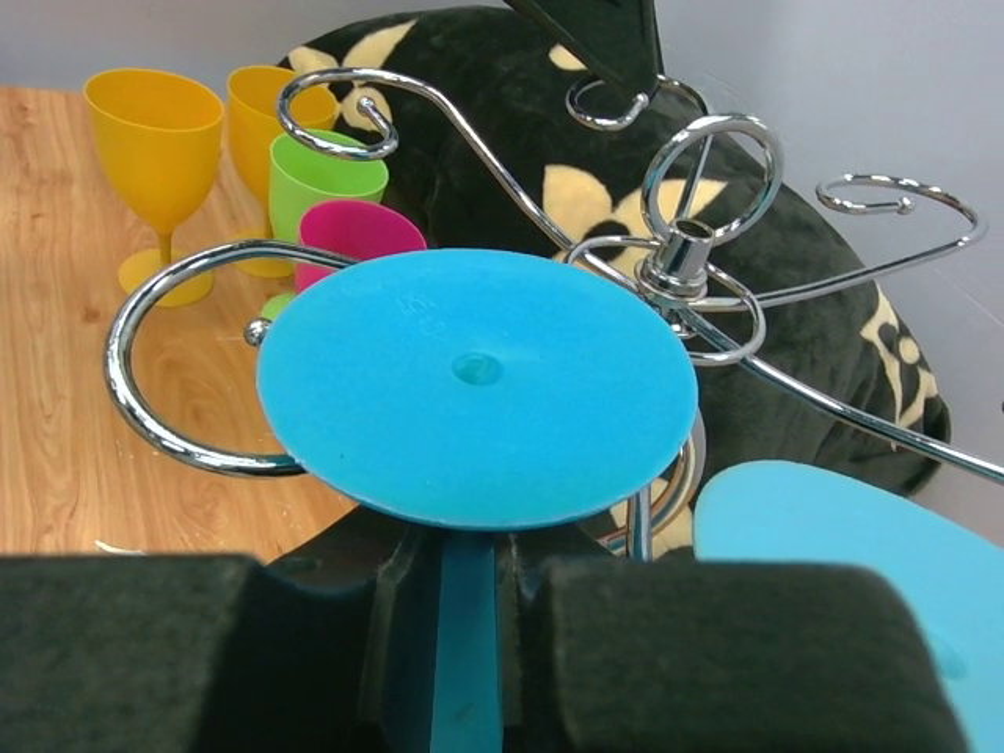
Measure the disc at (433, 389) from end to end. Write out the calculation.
Real size ≈ 7.2 cm
Endpoints: (259, 389), (695, 389)
Size in the image = 695 - 259 = 436 px
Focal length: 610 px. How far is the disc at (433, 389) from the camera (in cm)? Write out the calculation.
Depth = focal length * real size / size in the image = 610 * 7.2 / 436 = 10.1 cm
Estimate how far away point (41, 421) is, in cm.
41.5
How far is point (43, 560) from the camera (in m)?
0.034
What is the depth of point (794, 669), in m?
0.030
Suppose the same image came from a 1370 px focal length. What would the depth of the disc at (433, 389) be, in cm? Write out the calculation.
Depth = focal length * real size / size in the image = 1370 * 7.2 / 436 = 22.6 cm
